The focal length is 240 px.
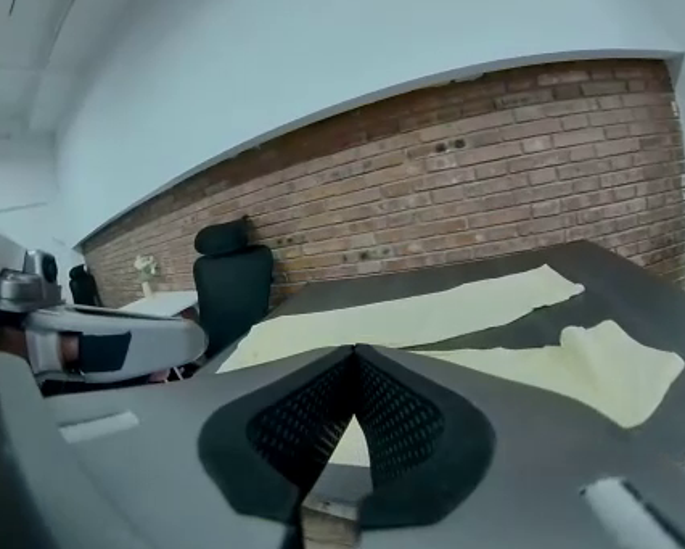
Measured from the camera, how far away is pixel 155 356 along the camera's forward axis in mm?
117

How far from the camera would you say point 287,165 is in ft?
3.244

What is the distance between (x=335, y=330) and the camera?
0.676m

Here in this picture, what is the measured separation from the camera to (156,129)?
1.035 meters

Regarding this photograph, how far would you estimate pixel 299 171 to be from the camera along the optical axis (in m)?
0.978

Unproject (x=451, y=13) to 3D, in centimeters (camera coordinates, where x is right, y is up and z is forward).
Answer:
(34.6, 82.0, 45.6)

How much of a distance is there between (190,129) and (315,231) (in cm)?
81.4

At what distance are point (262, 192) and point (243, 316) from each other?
0.581 metres

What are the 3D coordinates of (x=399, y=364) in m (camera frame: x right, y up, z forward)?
(0.023, -0.037, 0.097)

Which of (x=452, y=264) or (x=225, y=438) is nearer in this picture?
(x=225, y=438)

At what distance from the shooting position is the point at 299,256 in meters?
1.127

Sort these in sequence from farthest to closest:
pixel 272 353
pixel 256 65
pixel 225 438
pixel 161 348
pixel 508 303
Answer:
pixel 256 65
pixel 272 353
pixel 508 303
pixel 161 348
pixel 225 438

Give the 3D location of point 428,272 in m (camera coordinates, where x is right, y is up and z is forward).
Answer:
(0.322, 0.000, 0.883)

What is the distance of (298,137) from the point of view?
92.3cm

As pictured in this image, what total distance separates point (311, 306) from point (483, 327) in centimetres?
56.8

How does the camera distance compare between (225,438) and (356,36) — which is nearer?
(225,438)

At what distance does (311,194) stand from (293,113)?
34.2 centimetres

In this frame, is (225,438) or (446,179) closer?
(225,438)

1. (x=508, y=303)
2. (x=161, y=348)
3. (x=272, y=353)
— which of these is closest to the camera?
(x=161, y=348)

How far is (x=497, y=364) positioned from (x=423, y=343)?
0.556ft

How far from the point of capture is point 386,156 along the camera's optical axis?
2.742 feet

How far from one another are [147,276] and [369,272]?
5.373 ft

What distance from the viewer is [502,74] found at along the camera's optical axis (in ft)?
1.881
